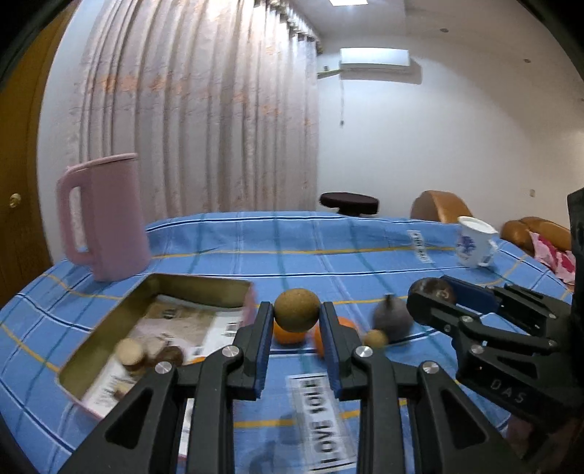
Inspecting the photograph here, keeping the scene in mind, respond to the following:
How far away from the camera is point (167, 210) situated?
1028 millimetres

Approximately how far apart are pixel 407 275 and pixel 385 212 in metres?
2.366

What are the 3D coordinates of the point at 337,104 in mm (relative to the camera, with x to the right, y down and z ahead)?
(518, -1743, 2214)

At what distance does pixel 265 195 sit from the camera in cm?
180.5

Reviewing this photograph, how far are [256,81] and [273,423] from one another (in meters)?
1.804

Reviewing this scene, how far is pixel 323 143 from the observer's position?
8.047 feet

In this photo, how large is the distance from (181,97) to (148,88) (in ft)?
0.743

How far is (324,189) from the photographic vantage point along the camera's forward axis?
104.60 inches

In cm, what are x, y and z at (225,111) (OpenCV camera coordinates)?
(-44.1, -89.5, 117.9)

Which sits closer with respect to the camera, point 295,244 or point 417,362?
point 417,362

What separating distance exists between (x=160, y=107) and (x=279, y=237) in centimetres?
94.7

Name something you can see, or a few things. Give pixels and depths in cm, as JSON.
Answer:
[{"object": "open tin", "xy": [204, 288], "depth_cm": 25.6}, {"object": "tabletop", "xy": [365, 263], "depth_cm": 40.2}, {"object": "mug", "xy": [473, 246], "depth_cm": 37.3}, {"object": "pink jug", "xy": [106, 215], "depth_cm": 26.9}, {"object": "dark fruit", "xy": [396, 319], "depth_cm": 20.7}]

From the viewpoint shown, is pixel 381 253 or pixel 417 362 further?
pixel 381 253

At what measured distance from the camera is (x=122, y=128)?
0.643 m

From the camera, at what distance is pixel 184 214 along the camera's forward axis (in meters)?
1.203

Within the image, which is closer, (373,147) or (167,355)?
(167,355)

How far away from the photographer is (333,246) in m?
0.439

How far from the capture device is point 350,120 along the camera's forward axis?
225.2 cm
